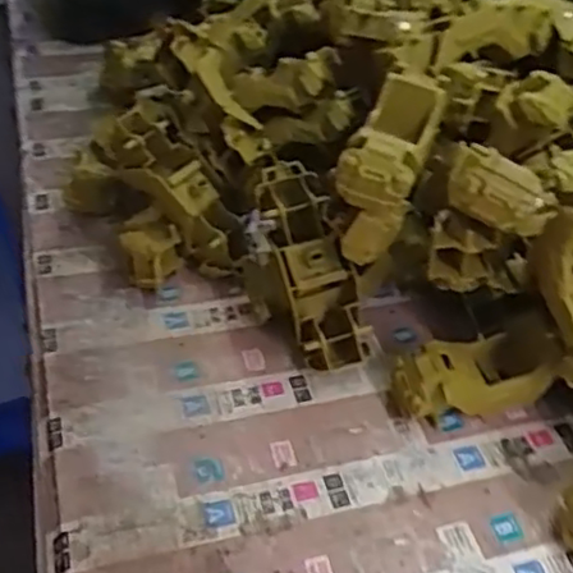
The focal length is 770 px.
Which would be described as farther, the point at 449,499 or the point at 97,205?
the point at 97,205

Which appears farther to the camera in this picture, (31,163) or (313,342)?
(31,163)

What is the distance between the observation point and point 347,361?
0.635 meters

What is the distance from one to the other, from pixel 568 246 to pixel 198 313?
326mm

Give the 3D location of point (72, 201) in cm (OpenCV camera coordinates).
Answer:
(-21.3, -8.5, 77.4)

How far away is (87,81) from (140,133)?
1.252ft

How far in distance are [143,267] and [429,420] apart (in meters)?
0.278

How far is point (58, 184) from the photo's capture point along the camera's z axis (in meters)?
0.835

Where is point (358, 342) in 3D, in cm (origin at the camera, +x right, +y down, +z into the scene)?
(5.9, 4.5, 62.9)

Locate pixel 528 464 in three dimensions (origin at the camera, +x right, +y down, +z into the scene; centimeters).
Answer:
(18.4, 13.5, 58.7)

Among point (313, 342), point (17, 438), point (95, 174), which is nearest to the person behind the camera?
point (313, 342)

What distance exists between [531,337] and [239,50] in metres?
0.441

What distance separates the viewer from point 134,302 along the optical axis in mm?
710

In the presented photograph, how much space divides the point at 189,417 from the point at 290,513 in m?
0.114

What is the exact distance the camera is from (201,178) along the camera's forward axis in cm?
71.5

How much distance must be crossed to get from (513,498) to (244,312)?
27.4 centimetres

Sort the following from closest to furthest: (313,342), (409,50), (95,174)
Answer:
(313,342)
(409,50)
(95,174)

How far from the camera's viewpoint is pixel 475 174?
0.523 metres

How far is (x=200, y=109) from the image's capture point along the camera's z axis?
735mm

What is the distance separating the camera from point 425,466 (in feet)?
1.906

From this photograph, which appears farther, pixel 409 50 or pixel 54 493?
pixel 409 50

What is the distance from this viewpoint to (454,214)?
22.54 inches

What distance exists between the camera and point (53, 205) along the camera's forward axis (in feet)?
2.649
